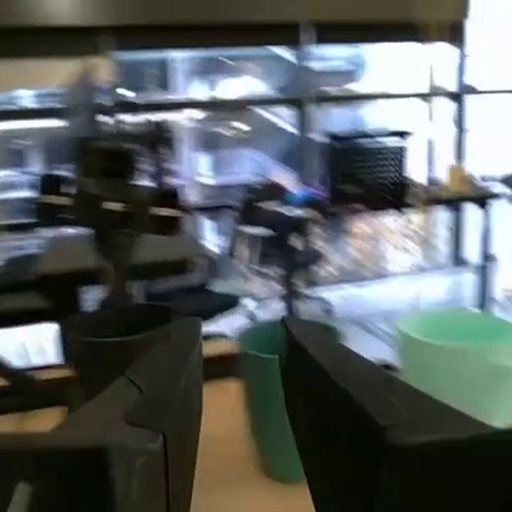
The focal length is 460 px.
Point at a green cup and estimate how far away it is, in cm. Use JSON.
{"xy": [283, 467], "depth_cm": 32.6}
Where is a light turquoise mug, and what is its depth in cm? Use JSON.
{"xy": [460, 349], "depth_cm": 32.0}
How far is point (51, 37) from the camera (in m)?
3.410
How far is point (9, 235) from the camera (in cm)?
364.7
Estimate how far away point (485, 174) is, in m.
4.089
